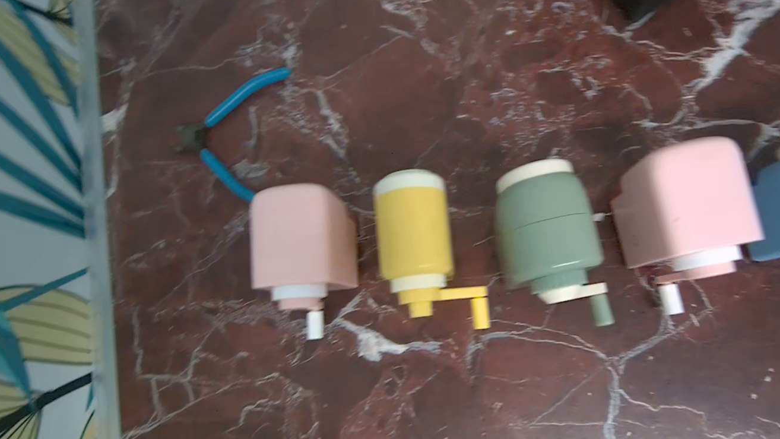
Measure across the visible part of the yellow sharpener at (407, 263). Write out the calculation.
Actual size: about 4.7 cm
Edges: (381, 274), (450, 246)
Size in the image = sqrt((450 - 381)^2 + (274 - 246)^2) = 74 px
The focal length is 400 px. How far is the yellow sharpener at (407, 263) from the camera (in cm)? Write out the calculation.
Distance = focal length * actual size / size in the image = 400 * 4.7 / 74 = 25.4 cm
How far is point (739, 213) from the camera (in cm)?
23.2
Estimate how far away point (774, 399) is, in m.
0.283
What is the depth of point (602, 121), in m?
0.327
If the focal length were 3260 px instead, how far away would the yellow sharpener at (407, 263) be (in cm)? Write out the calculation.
Distance = focal length * actual size / size in the image = 3260 * 4.7 / 74 = 207.1 cm
